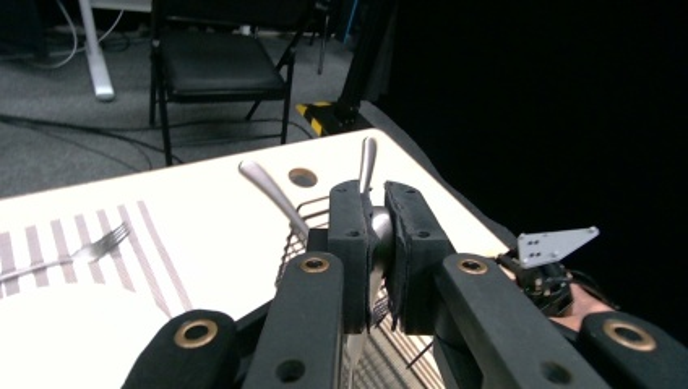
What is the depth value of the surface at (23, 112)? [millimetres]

1366 millimetres.

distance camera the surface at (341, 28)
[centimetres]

244.7 centimetres.

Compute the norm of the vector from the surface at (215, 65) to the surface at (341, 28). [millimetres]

1537 millimetres.

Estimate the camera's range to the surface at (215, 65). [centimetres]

116.0 centimetres.

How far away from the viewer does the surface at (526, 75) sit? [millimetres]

1128 millimetres.

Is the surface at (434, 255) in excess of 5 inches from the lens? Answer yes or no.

No.

